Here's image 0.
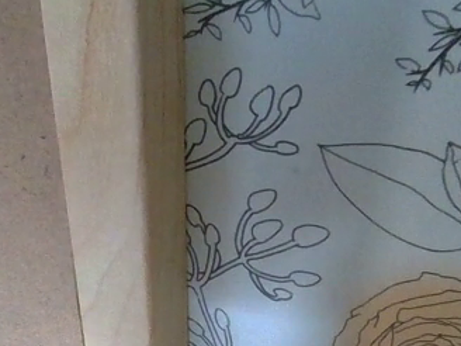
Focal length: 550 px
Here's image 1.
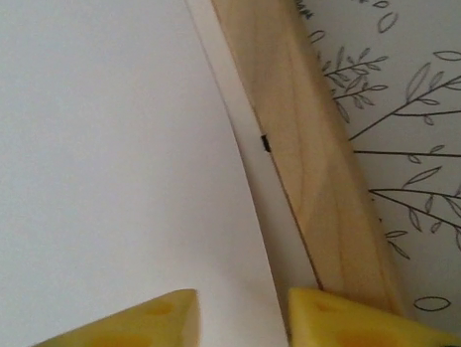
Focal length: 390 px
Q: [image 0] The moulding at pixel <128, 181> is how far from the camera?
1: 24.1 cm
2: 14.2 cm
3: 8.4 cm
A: 3
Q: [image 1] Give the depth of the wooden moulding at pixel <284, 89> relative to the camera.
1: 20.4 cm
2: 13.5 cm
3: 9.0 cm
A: 3
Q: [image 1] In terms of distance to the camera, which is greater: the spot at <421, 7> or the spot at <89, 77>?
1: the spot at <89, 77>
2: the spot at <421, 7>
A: 1
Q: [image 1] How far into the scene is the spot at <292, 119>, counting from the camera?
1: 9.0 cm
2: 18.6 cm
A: 1
